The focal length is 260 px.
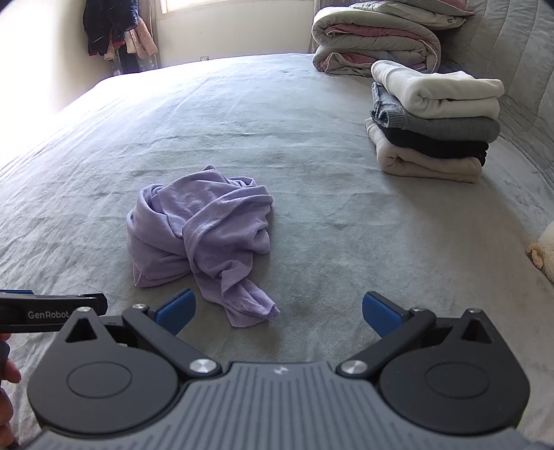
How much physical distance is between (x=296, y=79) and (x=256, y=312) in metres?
0.791

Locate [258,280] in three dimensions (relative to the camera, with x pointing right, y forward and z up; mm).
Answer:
(-19, 245, -49)

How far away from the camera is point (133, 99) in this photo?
2.612 ft

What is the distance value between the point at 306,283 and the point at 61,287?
0.306 meters

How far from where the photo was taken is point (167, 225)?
230 millimetres

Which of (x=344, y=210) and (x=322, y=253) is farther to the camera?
(x=344, y=210)

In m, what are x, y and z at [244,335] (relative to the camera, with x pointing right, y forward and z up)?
(-0.030, 0.208, -0.091)

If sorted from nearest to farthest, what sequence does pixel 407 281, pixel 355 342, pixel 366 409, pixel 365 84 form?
1. pixel 366 409
2. pixel 355 342
3. pixel 407 281
4. pixel 365 84

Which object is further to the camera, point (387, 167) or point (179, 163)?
point (179, 163)

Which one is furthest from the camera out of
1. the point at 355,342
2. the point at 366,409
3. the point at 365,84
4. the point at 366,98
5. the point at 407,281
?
the point at 365,84

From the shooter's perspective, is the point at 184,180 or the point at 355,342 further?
the point at 184,180

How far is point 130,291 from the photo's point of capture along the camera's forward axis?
240 mm

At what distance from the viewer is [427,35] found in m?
0.631

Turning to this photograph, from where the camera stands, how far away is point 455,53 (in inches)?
25.37

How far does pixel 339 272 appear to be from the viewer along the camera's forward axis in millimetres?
248

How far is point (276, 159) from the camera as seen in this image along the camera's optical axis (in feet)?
1.307

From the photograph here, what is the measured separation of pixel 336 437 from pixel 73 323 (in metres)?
0.086

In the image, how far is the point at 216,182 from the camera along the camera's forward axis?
27.3cm

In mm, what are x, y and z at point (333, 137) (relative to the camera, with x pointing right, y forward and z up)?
(101, 443, 167)

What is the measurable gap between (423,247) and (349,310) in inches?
4.91

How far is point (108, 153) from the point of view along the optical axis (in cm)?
47.0

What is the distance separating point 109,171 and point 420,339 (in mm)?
533

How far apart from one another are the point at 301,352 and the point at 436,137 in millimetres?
323
